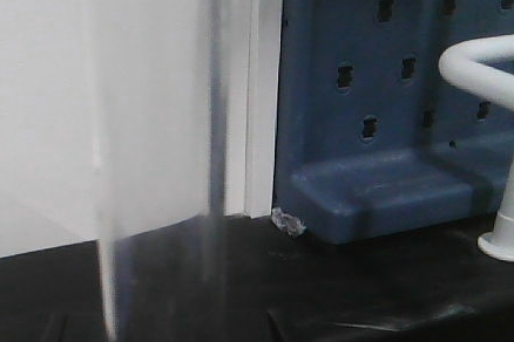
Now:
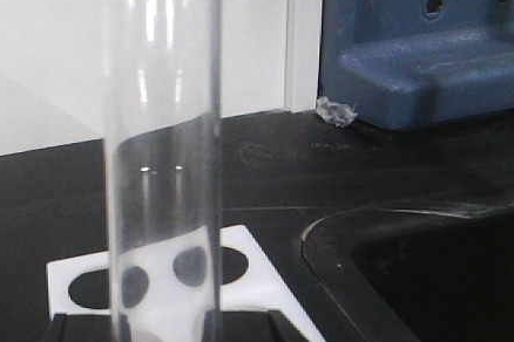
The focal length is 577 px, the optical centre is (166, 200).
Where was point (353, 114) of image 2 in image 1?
[303, 227]
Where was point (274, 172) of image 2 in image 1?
[237, 282]
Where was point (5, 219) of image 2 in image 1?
[3, 329]
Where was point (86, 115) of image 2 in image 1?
[71, 222]
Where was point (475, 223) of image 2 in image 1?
[402, 335]
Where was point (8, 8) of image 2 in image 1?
[7, 137]
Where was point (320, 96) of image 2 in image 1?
[275, 206]
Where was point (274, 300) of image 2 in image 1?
out of view
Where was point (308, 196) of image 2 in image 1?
[266, 307]
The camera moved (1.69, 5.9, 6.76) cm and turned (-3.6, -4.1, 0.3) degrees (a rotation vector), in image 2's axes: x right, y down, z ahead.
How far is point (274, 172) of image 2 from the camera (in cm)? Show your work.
Match in image 1: (237, 282)
Lens distortion: small
Corrected for the turn = (237, 282) rotated by (3.6, 4.1, -0.3) degrees = (279, 246)
Parallax in y = 246 - 172 = 74 px
Pixels from centre = 246 - 200 = 46 px
Depth = (focal length × move down - pixels from centre × move ahead) / parallax = (577 × 5.9 - 46 × 6.76) / 74 = (3404.3 - 310.96) / 74 = 3093.34 / 74 = 41.8 cm
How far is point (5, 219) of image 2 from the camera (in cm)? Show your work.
Match in image 1: (3, 329)
Lens distortion: small
Corrected for the turn = (3, 329) rotated by (3.6, 4.1, -0.3) degrees = (49, 290)
Parallax in y = 290 - 219 = 71 px
Pixels from centre = 290 - 200 = 90 px
Depth = (focal length × move down - pixels from centre × move ahead) / parallax = (577 × 5.9 - 90 × 6.76) / 71 = (3404.3 - 608.4) / 71 = 2795.9 / 71 = 39.4 cm
